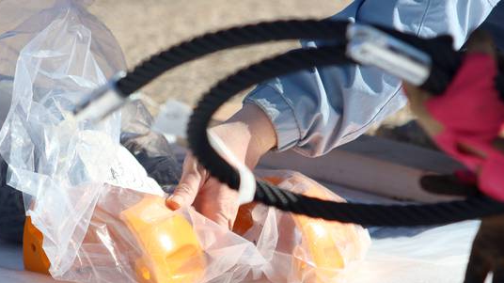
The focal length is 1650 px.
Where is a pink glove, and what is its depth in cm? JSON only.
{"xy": [477, 124], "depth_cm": 153.6}
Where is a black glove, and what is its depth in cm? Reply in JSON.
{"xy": [499, 259], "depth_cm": 179.1}
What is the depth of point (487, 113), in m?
1.535
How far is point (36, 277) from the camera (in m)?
2.452
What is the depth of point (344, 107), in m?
2.648
